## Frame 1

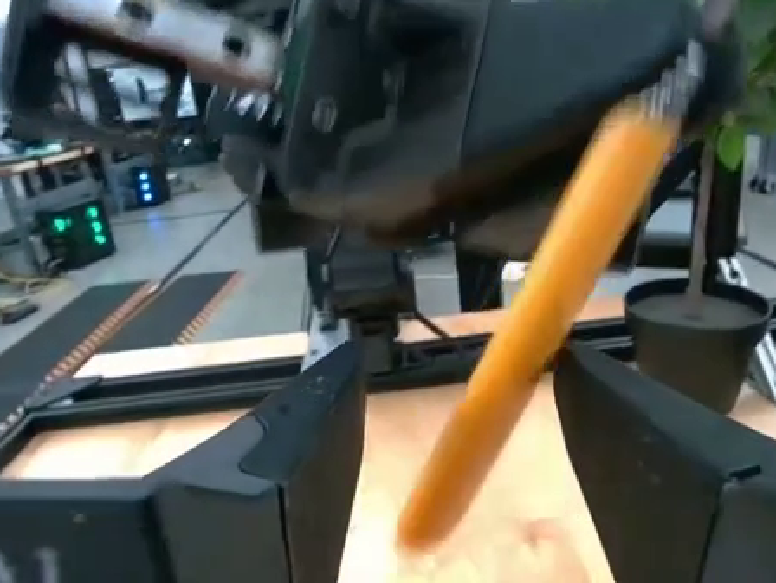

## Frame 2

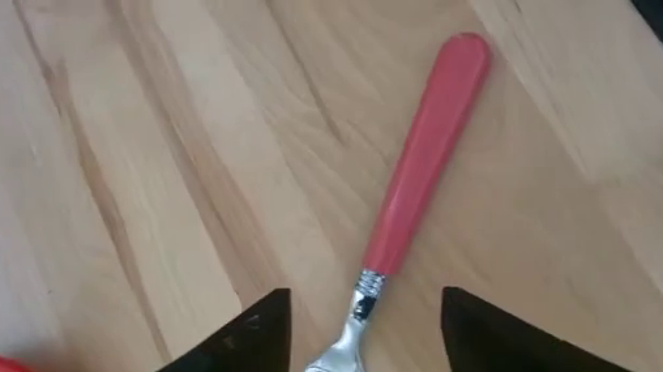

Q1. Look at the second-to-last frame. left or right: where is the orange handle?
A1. Right.

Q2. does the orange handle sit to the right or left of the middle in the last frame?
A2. Right.

